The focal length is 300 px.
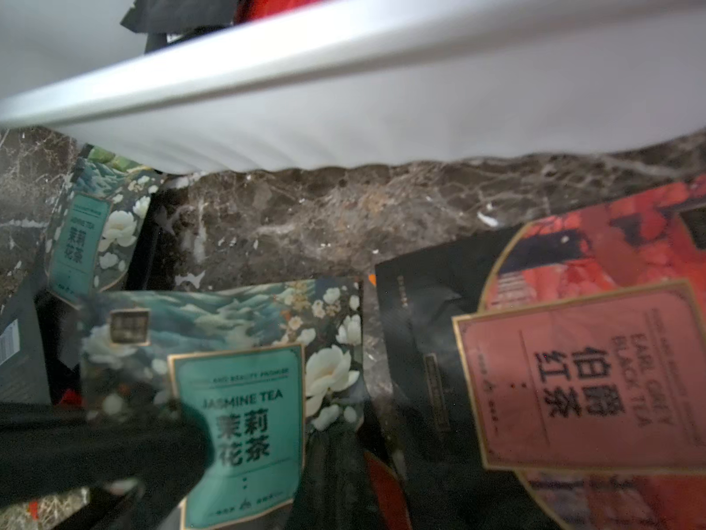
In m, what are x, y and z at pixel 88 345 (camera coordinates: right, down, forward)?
(-0.071, 0.020, 0.073)

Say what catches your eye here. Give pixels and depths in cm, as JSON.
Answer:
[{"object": "Earl Grey bag", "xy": [590, 367], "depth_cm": 7.7}, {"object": "black barcode bag", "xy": [9, 353], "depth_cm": 13.5}, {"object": "jasmine tea bag", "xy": [242, 389], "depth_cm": 8.4}]

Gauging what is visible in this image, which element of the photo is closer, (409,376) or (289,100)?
(289,100)

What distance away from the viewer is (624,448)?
0.241 ft

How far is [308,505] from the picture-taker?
0.199 feet

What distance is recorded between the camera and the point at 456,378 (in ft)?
0.29

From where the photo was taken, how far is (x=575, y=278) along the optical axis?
8.1 cm

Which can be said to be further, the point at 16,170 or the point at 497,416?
the point at 16,170

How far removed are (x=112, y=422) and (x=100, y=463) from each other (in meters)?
0.01

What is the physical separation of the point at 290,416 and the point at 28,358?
0.458ft

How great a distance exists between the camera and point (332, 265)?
0.11m

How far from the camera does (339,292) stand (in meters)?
0.10

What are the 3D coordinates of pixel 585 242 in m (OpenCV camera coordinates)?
(0.059, -0.005, 0.081)

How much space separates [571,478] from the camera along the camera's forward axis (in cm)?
7.6

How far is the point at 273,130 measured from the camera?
0.07 metres

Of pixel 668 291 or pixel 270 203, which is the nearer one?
pixel 668 291

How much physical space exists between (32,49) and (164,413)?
13.2 centimetres

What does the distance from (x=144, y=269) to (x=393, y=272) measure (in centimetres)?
10.9
